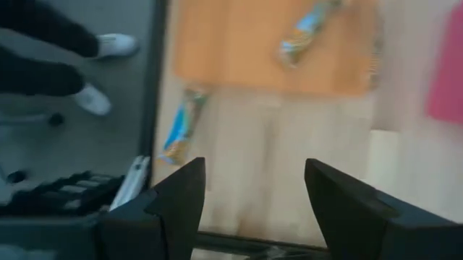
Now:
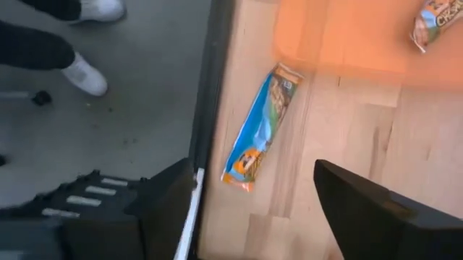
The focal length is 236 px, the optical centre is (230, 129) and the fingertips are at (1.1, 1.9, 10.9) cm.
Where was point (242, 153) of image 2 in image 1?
[170, 144]
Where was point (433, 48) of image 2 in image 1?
[301, 65]
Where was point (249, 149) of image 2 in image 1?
[174, 141]
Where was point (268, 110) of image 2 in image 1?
[185, 114]
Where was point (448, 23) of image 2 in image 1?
[302, 48]
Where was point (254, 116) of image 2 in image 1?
[177, 119]
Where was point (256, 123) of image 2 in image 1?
[179, 124]
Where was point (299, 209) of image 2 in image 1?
[217, 184]
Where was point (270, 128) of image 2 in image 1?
[187, 126]
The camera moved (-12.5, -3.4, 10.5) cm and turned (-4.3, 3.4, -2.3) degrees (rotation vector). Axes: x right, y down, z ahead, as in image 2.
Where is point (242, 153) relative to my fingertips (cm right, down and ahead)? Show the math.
Same point in image 1: (170, 144)
Lens distortion: small
Without the rotation = (170, 144) rotated by (4.3, -3.4, 2.3) degrees = (155, 124)
Shift in x = 155 − 242 = -87 px
Pixels from centre = 155 − 230 = -75 px
Depth = (focal length × move right − pixels from centre × move ahead) ÷ shift = (236 × (-12.5) − (-75) × 10.5) ÷ (-87) = (-2950 − (-787.5)) ÷ (-87) = -2162.5 ÷ (-87) = 24.9 cm
Right of the camera = (x − centre x) × depth ÷ focal length = (242 − 230) × 24.9 ÷ 236 = 1.3 cm
Down from the camera = (y − centre y) × depth ÷ focal length = (153 − 129) × 24.9 ÷ 236 = 2.5 cm
From the fingertips = (right, down, depth) − fingertips = (1.3, 2.5, 24.9) − (1.1, 1.9, 10.9) = (0.2, 0.6, 14.0) cm
Between the fingers? no
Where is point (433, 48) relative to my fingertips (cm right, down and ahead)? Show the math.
Same point in image 1: (301, 65)
Lens distortion: small
Without the rotation = (301, 65) rotated by (4.3, -3.4, 2.3) degrees = (290, 49)
Shift in x = 290 − 433 = -143 px
Pixels from centre = 290 − 230 = 60 px
Depth = (focal length × move right − pixels from centre × move ahead) ÷ shift = (236 × (-12.5) − 60 × 10.5) ÷ (-143) = (-2950 − 630) ÷ (-143) = -3580 ÷ (-143) = 25.0 cm
Right of the camera ≈ 21.8 cm
Down from the camera ≈ -8.6 cm
From the fingertips = (right, down, depth) − fingertips = (21.8, -8.6, 25.0) − (1.1, 1.9, 10.9) = (20.7, -10.5, 14.1) cm
Between the fingers? no
